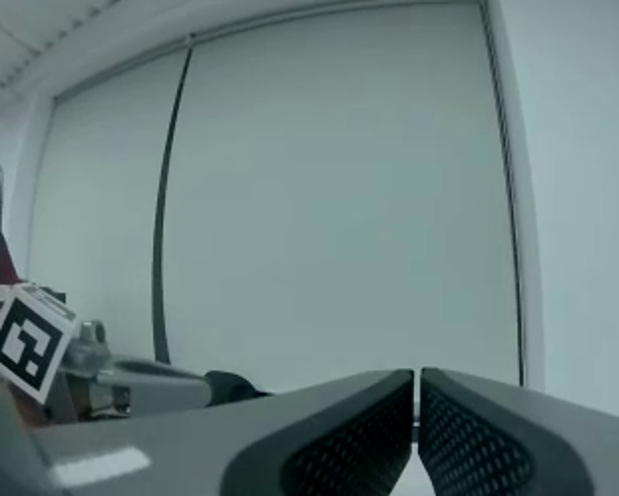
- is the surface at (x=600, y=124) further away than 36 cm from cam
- yep
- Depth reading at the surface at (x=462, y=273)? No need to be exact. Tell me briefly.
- The camera depth at the surface at (x=462, y=273) is 105 cm.
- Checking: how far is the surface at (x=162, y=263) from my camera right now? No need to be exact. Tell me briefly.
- The surface at (x=162, y=263) sits 164 cm from the camera.
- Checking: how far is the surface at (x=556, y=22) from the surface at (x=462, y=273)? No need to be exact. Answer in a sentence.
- The Euclidean distance from the surface at (x=556, y=22) to the surface at (x=462, y=273) measures 117 cm.
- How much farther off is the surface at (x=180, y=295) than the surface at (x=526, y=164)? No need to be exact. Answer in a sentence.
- The surface at (x=180, y=295) is farther from the camera than the surface at (x=526, y=164) by 75 cm.
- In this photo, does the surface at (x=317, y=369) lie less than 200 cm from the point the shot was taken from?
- yep
